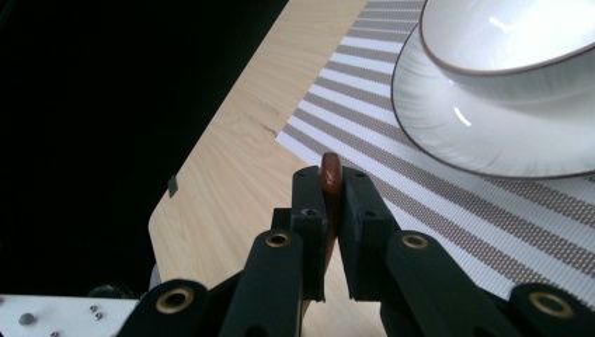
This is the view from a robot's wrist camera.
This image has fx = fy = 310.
Q: What's the camera-distance offset of the spot at column 270, row 103 beyond the plate seen at column 490, row 141?
(1) 3.9 centimeters (2) 22.3 centimeters (3) 12.5 centimeters (4) 7.0 centimeters
A: 2
Q: What's the camera-distance offset of the spot at column 261, row 136 beyond the spot at column 472, row 302?
(1) 34.9 centimeters (2) 23.4 centimeters (3) 15.7 centimeters (4) 51.9 centimeters
A: 1
Q: What's the camera-distance offset of the spot at column 326, row 32 beyond the spot at column 540, row 160?
(1) 14.1 centimeters (2) 5.7 centimeters (3) 9.0 centimeters (4) 22.1 centimeters
A: 4
Q: What's the camera-distance offset of the spot at column 375, row 65 beyond the spot at column 583, row 115?
(1) 51.7 centimeters (2) 13.9 centimeters (3) 26.8 centimeters
A: 2
Q: what's the real distance the spot at column 261, row 136 to the plate seen at column 490, row 141
(1) 13.1 centimeters (2) 26.6 centimeters
A: 2
